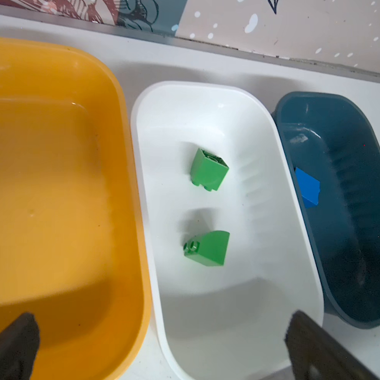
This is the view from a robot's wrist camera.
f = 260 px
- How far sideways must you move the gripper to be aligned with the white tub at pixel (232, 330) in cm?
= right: 7.5
- In the wrist cam, what up/down offset separates the end effector's pointing axis from the white tub at pixel (232, 330) in cm?
= down: 16.2
- With 5 cm more along my pointing direction, would I still be short of the white tub at pixel (232, 330)? True or false?
= True
